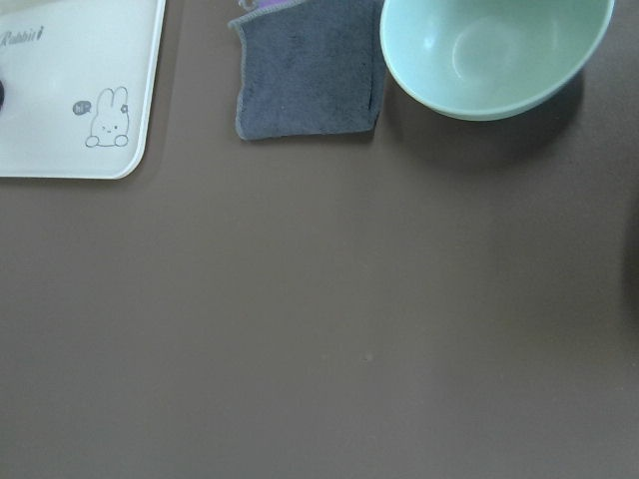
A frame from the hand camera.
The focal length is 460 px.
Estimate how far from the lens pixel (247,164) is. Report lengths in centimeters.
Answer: 40.3 centimeters
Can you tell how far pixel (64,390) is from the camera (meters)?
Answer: 0.456 meters
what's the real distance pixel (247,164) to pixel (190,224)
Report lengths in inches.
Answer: 3.0 inches
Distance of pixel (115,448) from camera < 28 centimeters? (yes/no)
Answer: no
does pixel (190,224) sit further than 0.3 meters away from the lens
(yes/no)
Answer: yes
